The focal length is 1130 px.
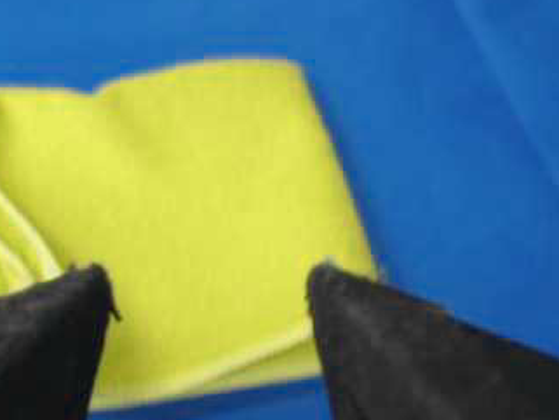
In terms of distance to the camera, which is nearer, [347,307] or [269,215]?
[347,307]

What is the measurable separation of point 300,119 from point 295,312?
94mm

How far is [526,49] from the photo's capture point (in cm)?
48.4

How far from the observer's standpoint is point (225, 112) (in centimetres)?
44.3

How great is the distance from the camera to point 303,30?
1.621 feet

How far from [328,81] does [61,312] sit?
358 millimetres

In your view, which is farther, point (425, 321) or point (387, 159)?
point (387, 159)

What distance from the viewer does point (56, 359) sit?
0.395ft

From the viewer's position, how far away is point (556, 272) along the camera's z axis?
0.40 meters

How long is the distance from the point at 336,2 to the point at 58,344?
40.4 centimetres

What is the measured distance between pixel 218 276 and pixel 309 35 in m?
0.14

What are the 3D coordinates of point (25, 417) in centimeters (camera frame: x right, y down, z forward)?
(-2.5, 2.0, 11.0)

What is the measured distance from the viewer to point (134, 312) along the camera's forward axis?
1.254ft

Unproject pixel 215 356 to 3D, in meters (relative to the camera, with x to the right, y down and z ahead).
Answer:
(-0.021, 0.048, 0.371)

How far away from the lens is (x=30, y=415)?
112mm

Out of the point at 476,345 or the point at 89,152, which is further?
the point at 89,152

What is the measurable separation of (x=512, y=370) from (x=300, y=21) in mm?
404

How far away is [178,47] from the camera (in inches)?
19.17

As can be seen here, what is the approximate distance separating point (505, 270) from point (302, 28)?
0.15 metres

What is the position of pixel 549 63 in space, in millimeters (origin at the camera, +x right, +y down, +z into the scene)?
(112, -61, 478)

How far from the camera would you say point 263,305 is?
382mm
